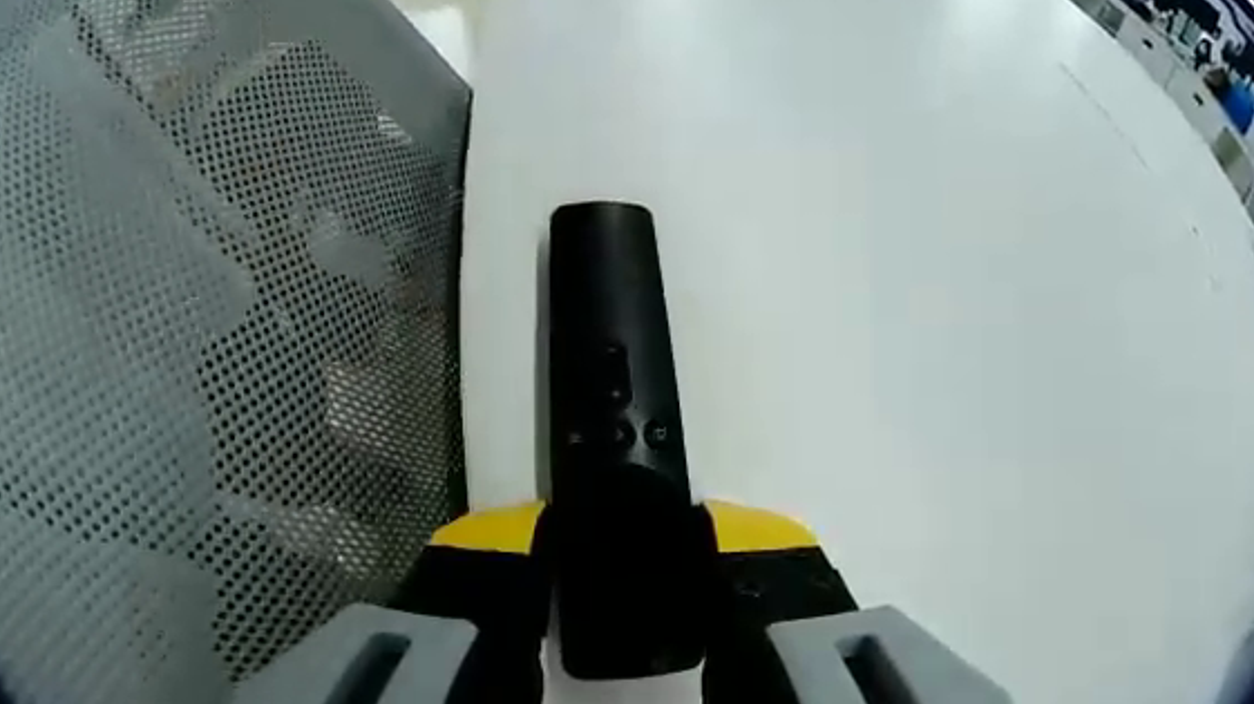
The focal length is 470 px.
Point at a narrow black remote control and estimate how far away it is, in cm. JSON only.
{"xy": [631, 533], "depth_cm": 11.0}
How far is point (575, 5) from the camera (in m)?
0.301
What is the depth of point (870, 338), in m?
0.153
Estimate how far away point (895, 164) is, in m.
0.199
